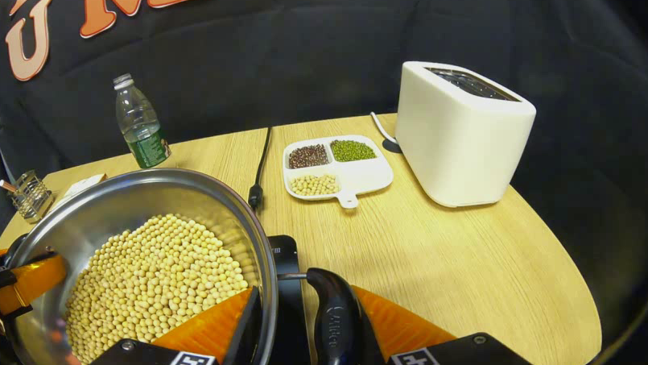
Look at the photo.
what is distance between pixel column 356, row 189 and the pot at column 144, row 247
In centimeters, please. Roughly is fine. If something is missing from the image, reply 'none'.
About 25cm, straight-line.
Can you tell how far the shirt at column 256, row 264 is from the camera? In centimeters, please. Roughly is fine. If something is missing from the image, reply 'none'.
none
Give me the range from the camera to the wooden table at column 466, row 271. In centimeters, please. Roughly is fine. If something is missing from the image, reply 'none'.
22cm or so.
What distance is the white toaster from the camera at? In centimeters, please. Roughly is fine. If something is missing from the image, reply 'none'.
Around 22cm.
